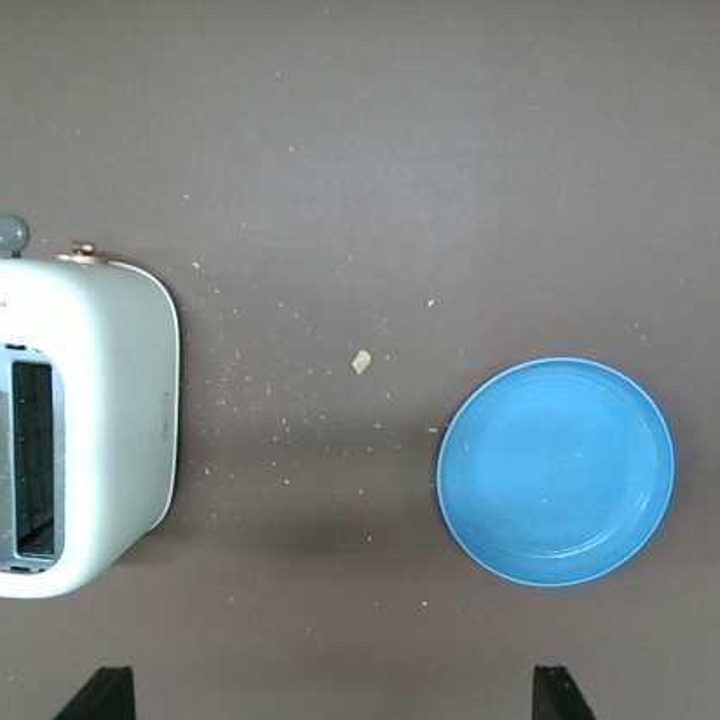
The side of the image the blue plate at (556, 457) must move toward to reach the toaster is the left.
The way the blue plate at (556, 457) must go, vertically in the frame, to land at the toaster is up.
